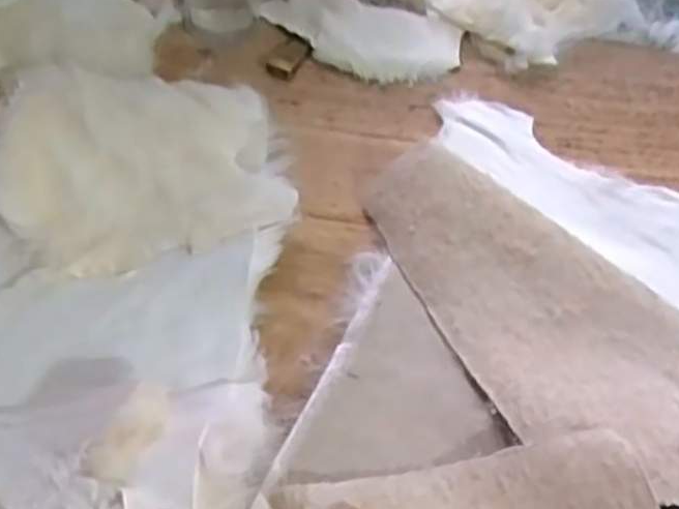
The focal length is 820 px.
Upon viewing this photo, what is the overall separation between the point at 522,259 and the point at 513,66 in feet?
0.781

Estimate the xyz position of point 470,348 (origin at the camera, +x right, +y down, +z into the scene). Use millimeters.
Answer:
(76, 55, 479)

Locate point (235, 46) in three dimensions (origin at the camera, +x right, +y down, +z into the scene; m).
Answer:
(-0.086, -0.172, 0.676)

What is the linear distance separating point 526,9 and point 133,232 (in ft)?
1.301

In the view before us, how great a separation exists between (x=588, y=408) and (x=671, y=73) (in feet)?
1.265

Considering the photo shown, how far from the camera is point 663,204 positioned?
1.908 feet

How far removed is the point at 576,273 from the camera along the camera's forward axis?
502 millimetres

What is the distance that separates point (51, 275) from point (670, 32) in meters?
0.596

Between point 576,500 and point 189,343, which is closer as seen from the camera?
point 576,500

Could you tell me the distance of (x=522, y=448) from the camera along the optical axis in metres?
0.425

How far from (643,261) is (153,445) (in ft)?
1.162

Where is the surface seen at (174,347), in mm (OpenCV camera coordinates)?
(-95, 53, 471)

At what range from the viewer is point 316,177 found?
0.577 m

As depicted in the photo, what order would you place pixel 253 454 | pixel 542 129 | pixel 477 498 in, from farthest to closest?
1. pixel 542 129
2. pixel 477 498
3. pixel 253 454

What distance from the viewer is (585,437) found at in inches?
16.71

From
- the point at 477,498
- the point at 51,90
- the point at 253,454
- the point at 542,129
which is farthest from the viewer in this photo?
the point at 542,129

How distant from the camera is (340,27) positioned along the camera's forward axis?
2.215 ft

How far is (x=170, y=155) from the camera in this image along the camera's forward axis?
534 mm

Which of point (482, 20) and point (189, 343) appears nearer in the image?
point (189, 343)

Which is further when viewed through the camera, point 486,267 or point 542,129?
point 542,129

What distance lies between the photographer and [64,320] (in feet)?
1.560

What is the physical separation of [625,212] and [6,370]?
16.28 inches

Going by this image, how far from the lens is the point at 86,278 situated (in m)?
0.491
